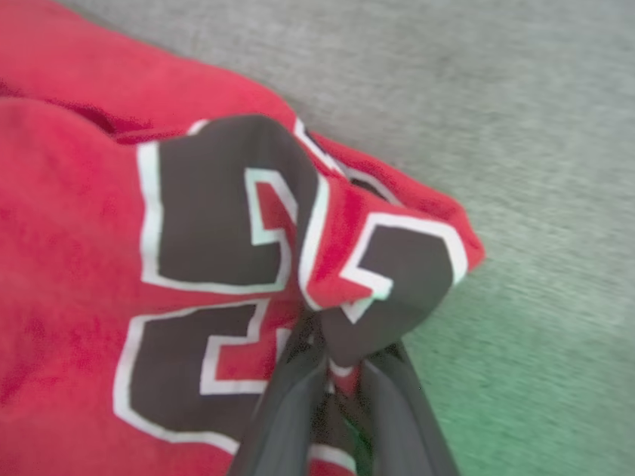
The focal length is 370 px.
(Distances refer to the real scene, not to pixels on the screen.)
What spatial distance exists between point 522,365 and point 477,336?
0.046 feet

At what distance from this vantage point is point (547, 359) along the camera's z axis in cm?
9.4

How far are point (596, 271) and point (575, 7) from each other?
6.9cm

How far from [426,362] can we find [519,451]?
35mm

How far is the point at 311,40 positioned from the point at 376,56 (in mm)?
18

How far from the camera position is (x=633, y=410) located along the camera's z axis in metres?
0.092

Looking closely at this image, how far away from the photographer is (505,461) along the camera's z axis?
0.096 meters

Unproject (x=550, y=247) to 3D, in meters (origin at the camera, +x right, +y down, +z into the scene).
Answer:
(0.060, 0.003, 0.093)

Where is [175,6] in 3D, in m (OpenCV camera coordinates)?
(-0.039, -0.064, 0.102)

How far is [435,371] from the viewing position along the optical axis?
9.7cm

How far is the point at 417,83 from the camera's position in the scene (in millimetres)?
95

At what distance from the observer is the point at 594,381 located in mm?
92

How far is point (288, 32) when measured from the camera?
0.099m

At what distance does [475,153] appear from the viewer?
0.094 m

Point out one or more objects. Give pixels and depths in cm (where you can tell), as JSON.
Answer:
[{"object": "counter", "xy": [605, 194], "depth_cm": 9.1}, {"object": "red jersey", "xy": [2, 268]}]
